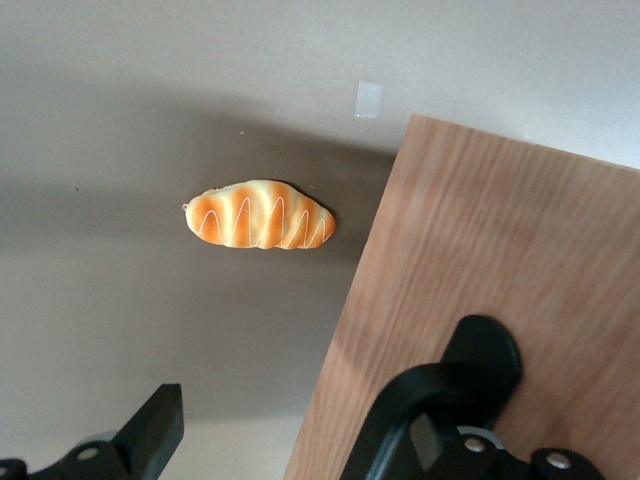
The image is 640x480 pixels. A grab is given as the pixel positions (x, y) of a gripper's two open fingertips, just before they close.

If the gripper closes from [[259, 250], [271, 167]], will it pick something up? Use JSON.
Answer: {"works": true}

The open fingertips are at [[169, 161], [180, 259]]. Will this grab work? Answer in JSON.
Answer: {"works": false, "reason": "slips"}

